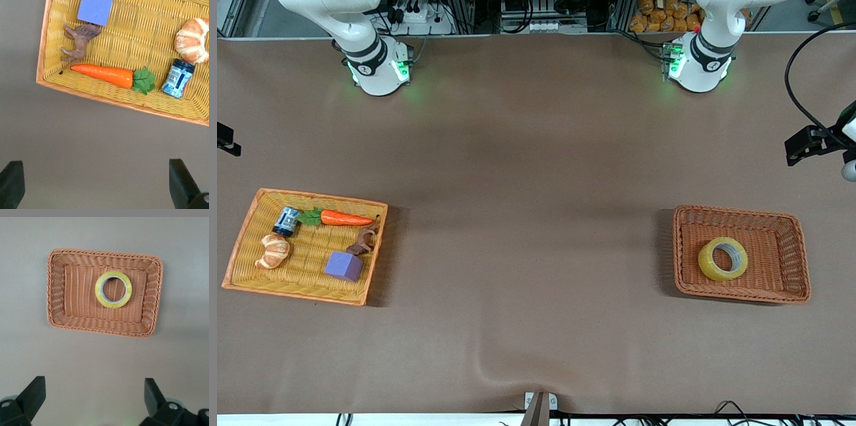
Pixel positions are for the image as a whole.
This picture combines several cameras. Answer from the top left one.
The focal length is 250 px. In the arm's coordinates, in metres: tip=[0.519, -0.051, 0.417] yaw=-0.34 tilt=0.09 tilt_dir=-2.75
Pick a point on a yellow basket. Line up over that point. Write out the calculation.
Yellow basket: pixel (52, 15)
Going straight down, the gripper lands at: (118, 69)
Error right in the picture ~ -0.132 m
Error up in the picture ~ 0.118 m
Picture right, in the arm's axes = (cos(yaw), sin(yaw)) = (cos(-0.34), sin(-0.34)) = (0.943, -0.333)
Picture up, in the arm's axes = (-sin(yaw), cos(yaw)) = (0.333, 0.943)
Move = error right * picture right + error up * picture up = -0.132 * (0.943, -0.333) + 0.118 * (0.333, 0.943) = (-0.085, 0.155) m
Target = tip + move = (0.519, -0.051) + (-0.085, 0.155) = (0.434, 0.104) m
Length of the move = sqrt((-0.085)**2 + 0.155**2) = 0.177 m
Lined up before the move (within 0.02 m)? 0.177 >= 0.02, so no
